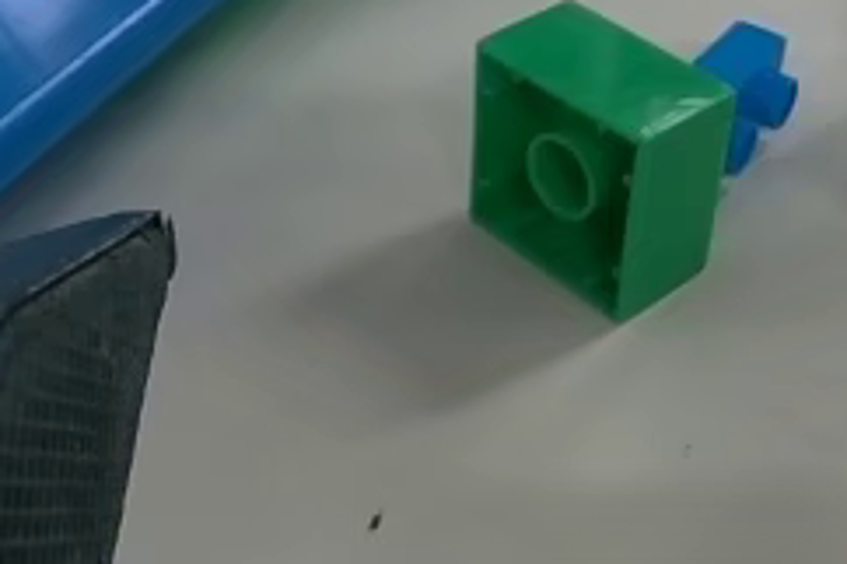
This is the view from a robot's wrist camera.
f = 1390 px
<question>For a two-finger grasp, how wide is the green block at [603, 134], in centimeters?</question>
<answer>4 cm</answer>
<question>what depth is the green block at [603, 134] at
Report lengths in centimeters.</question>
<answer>18 cm</answer>
